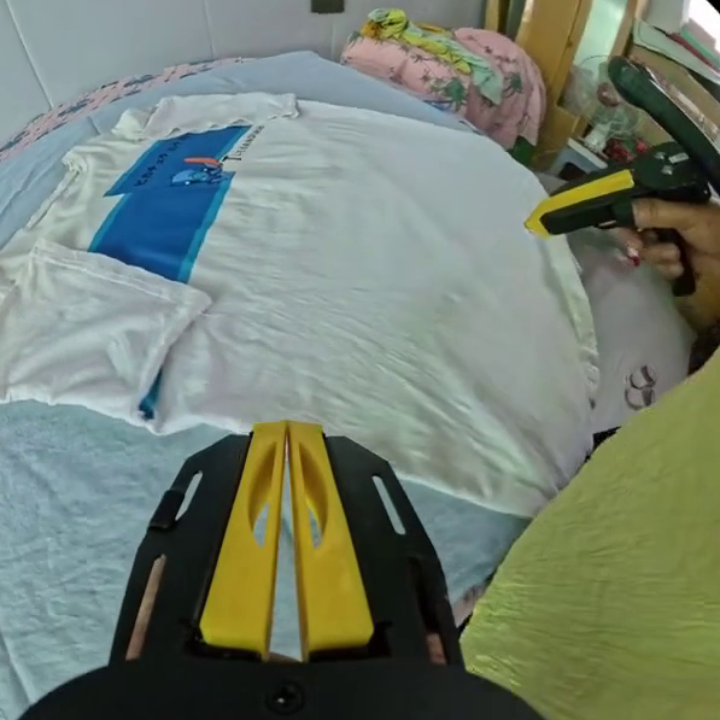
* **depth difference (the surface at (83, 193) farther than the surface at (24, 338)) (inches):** 4.2
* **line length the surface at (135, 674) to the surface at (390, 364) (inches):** 9.6
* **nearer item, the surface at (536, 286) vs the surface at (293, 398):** surface at (293, 398)
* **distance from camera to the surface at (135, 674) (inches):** 1.2
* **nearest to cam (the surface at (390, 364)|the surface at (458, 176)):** surface at (390, 364)
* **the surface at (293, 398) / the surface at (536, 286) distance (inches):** 10.9
